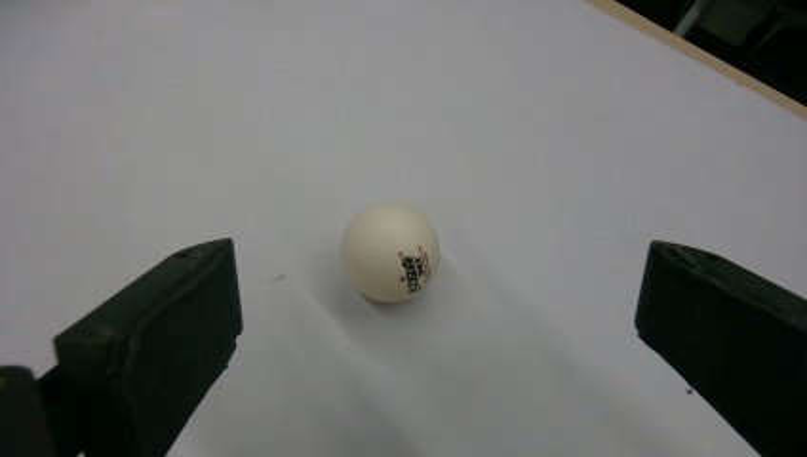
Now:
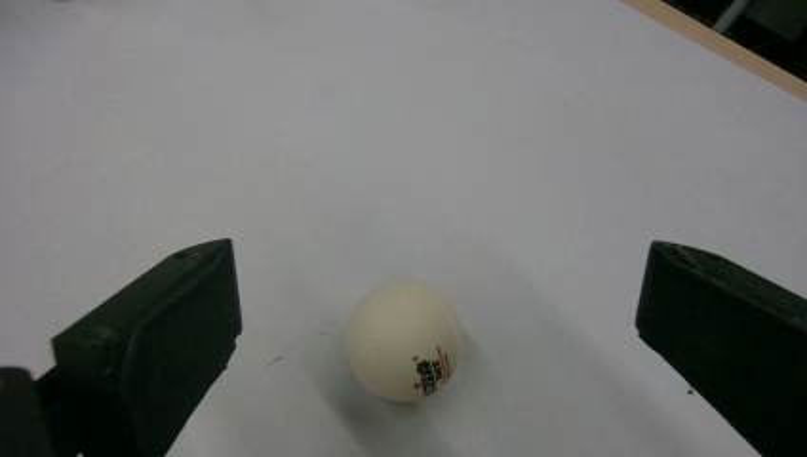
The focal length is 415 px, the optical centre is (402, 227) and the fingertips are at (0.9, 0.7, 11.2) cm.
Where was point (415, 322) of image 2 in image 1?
[400, 230]
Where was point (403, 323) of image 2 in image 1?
[390, 231]
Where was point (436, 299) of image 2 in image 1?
[419, 218]
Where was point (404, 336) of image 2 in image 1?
[390, 241]
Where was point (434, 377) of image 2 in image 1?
[417, 273]
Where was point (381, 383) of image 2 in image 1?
[370, 283]
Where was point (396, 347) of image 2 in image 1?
[383, 250]
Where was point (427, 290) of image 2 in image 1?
[409, 210]
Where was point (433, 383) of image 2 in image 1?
[415, 278]
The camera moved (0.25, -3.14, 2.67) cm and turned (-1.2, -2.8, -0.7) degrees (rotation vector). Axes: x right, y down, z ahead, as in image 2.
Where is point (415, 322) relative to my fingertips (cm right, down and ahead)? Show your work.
In image 1: (400, 230)
Lens distortion: small
Without the rotation = (400, 230) rotated by (1.2, 2.8, 0.7) degrees = (420, 221)
Disparity in y = 221 − 322 = -101 px
Pixels from centre = 221 − 227 = -6 px
Depth = (focal length × move down − pixels from centre × move ahead) ÷ disparity = (415 × (-3.14) − (-6) × 2.67) ÷ (-101) = (-1303.1 − (-16.02)) ÷ (-101) = -1287.08 ÷ (-101) = 12.7 cm
Right of the camera = (x − centre x) × depth ÷ focal length = (415 − 402) × 12.7 ÷ 415 = 0.4 cm
Down from the camera = (y − centre y) × depth ÷ focal length = (322 − 227) × 12.7 ÷ 415 = 2.9 cm
Offset = (right, down, depth) − fingertips = (0.4, 2.9, 12.7) − (0.9, 0.7, 11.2) = (-0.5, 2.2, 1.5) cm
Between the fingers? no
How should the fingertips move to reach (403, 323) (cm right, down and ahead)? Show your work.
In image 1: (390, 231)
Lens distortion: small
Without the rotation = (390, 231) rotated by (1.2, 2.8, 0.7) degrees = (410, 222)
Disparity in y = 222 − 323 = -101 px
Pixels from centre = 222 − 227 = -5 px
Depth = (focal length × move down − pixels from centre × move ahead) ÷ disparity = (415 × (-3.14) − (-5) × 2.67) ÷ (-101) = (-1303.1 − (-13.35)) ÷ (-101) = -1289.75 ÷ (-101) = 12.8 cm
Right of the camera = (x − centre x) × depth ÷ focal length = (403 − 402) × 12.8 ÷ 415 = 0.0 cm
Down from the camera = (y − centre y) × depth ÷ focal length = (323 − 227) × 12.8 ÷ 415 = 3.0 cm
Offset = (right, down, depth) − fingertips = (0.0, 3.0, 12.8) − (0.9, 0.7, 11.2) = (-0.9, 2.3, 1.6) cm
Between the fingers? no
